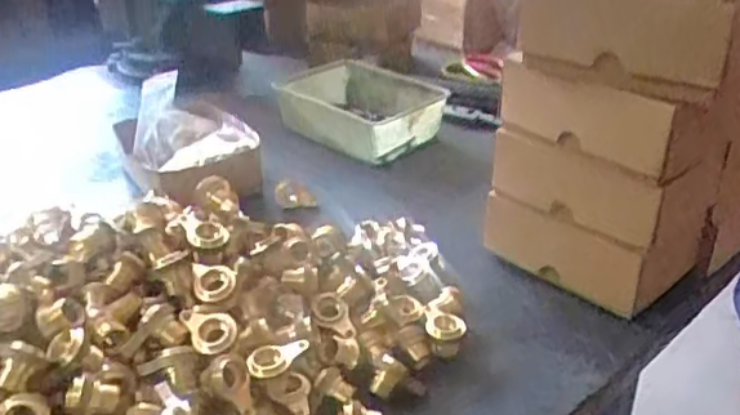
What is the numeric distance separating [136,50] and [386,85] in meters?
0.414

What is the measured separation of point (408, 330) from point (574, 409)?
0.141 metres

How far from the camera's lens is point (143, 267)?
57.4 centimetres

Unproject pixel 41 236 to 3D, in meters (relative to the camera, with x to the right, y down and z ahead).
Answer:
(-0.254, 0.022, 0.602)

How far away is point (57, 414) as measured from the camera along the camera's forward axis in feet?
1.597

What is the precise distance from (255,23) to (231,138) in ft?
1.232

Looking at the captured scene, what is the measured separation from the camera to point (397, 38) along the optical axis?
127.2 cm

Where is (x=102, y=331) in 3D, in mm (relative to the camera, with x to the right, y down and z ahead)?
(-184, 86, 533)

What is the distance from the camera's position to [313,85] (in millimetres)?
1053

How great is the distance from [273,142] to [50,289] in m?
0.443

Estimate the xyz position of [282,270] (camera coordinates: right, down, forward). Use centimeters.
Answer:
(-7.1, 5.1, 63.2)

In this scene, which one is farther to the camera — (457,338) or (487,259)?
(487,259)

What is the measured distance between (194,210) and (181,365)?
0.155 metres

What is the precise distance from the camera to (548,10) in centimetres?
58.1

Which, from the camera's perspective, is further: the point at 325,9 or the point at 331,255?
the point at 325,9

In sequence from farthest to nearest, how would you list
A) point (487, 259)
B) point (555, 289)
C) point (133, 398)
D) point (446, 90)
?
point (446, 90)
point (487, 259)
point (555, 289)
point (133, 398)

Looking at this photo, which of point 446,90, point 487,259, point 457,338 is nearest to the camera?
point 457,338

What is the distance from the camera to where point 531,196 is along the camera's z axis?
701 millimetres

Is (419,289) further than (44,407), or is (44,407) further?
(419,289)

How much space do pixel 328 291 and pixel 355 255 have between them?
0.223ft

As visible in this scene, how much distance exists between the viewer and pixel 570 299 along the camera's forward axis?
0.698 meters

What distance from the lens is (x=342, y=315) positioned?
2.069 feet

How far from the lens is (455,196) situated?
92.8 cm
